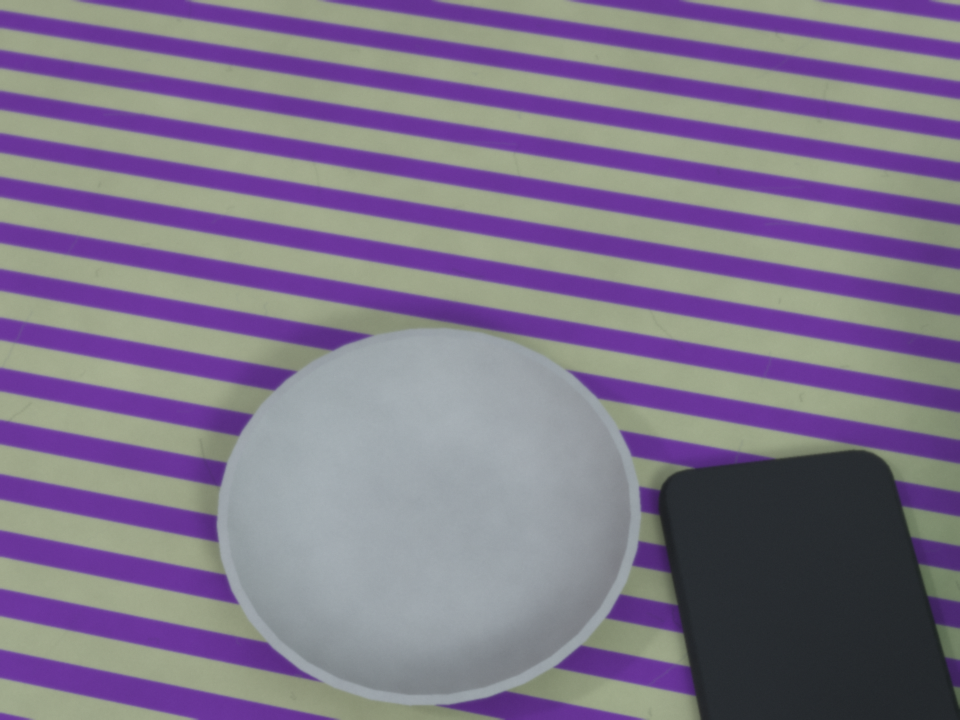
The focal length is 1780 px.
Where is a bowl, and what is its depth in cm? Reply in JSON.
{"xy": [428, 516], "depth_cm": 55.5}
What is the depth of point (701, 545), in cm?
54.4
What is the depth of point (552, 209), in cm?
62.3
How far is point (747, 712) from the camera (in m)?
0.515
